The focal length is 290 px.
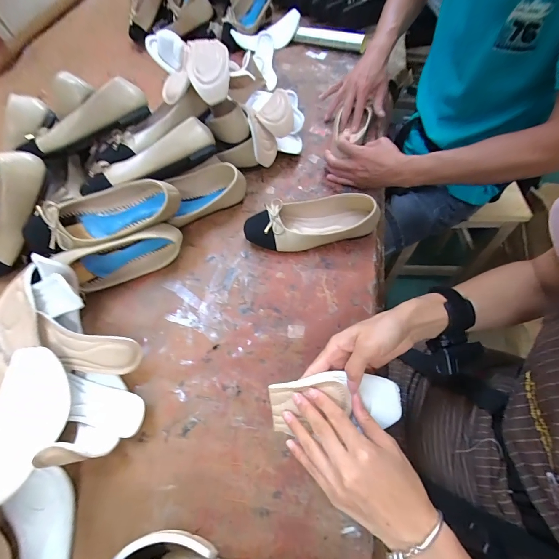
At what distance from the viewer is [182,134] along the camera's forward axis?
50.6 centimetres

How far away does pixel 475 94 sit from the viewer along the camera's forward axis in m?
0.54

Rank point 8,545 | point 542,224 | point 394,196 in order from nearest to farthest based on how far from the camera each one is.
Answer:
1. point 8,545
2. point 394,196
3. point 542,224

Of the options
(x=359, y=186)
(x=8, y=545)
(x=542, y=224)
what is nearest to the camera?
(x=8, y=545)

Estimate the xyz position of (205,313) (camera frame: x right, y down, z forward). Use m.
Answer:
(-0.123, 0.057, 0.493)

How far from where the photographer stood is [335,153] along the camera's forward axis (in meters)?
0.59

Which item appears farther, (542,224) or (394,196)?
(542,224)

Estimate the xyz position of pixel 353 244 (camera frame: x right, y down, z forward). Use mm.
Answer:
(138, -64, 547)

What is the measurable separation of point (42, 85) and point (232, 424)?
1.09 meters

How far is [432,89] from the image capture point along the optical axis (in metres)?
0.60

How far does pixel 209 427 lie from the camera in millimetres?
408

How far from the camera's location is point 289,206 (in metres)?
0.55

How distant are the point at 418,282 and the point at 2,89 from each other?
59.35 inches

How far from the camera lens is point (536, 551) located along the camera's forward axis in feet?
0.97

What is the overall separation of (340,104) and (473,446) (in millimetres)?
691

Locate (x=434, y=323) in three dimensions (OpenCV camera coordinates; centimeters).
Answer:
(17.9, 5.0, 34.1)

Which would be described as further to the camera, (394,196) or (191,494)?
(394,196)

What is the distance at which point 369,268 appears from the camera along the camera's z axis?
0.52 meters

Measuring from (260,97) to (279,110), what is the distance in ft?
0.49

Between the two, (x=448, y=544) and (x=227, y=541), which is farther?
(x=227, y=541)

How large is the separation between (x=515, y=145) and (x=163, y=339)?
633 millimetres

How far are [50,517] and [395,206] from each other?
806 millimetres

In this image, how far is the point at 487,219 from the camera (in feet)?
2.64
